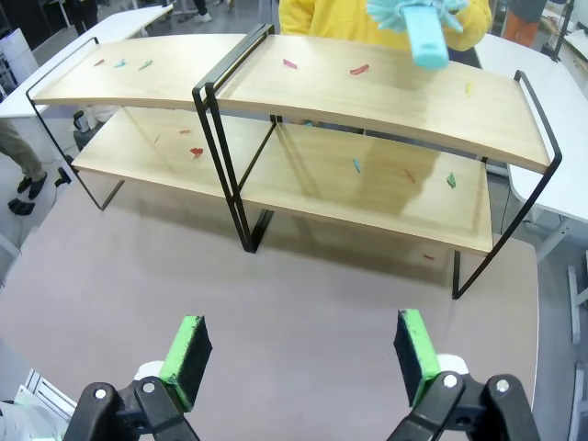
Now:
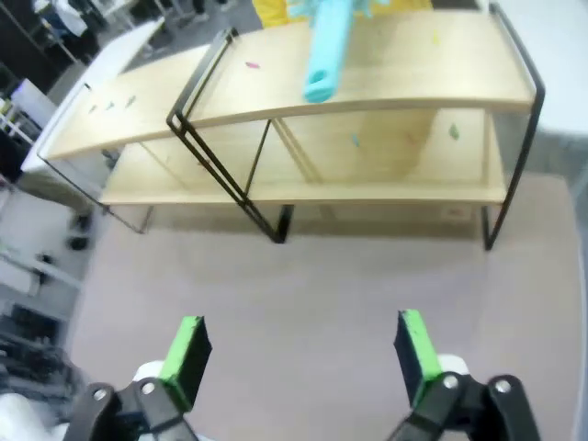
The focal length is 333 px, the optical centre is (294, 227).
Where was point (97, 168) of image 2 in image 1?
[64, 136]
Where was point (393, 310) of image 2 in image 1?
[358, 340]
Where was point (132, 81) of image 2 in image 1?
[149, 47]
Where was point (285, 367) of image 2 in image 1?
[237, 380]
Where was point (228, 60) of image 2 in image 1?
[262, 53]
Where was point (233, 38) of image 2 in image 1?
[268, 35]
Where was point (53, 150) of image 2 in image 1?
[47, 93]
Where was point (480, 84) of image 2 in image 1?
[505, 139]
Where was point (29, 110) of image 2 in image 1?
[12, 61]
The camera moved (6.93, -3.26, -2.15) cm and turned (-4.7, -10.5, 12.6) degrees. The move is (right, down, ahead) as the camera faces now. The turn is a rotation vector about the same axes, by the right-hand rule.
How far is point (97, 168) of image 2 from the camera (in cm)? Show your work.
In image 1: (64, 136)
Lens distortion: too large to triangulate
Estimated depth ≈ 229.4 cm
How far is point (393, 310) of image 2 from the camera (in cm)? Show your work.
In image 1: (358, 340)
Lens distortion: too large to triangulate
Estimated depth ≈ 53.1 cm
